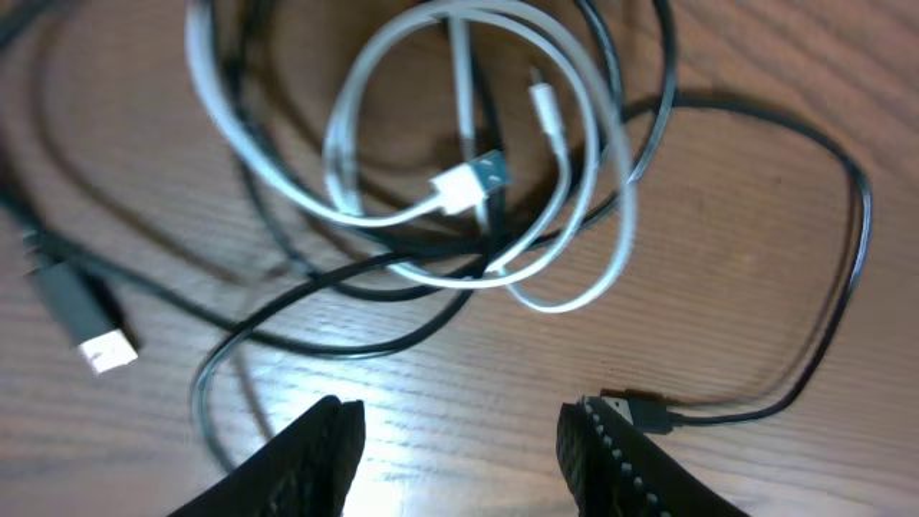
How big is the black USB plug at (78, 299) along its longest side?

About 4.4 centimetres.

